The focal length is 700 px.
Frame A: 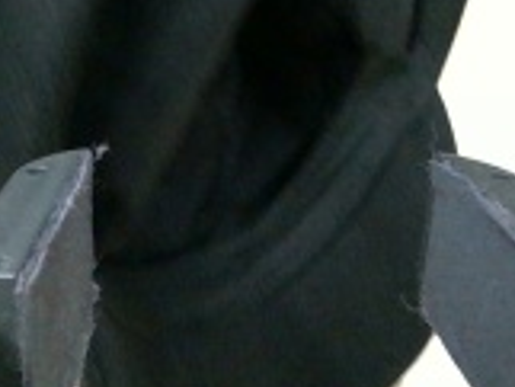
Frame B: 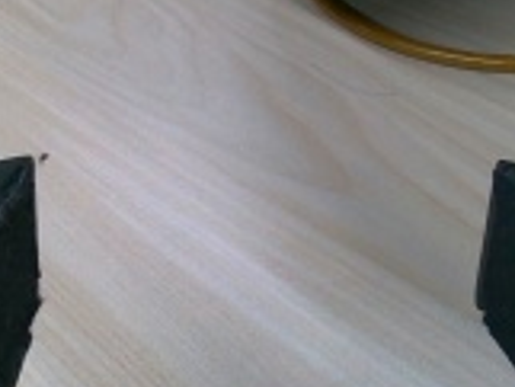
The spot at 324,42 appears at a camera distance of 0.242m.
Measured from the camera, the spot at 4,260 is 0.084m away.
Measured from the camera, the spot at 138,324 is 0.188m away.
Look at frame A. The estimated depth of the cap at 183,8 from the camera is 0.136m.
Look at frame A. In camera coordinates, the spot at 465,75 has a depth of 0.415m.
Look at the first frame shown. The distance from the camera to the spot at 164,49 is 0.138m.
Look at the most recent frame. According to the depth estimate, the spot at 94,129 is 0.225m from the camera.
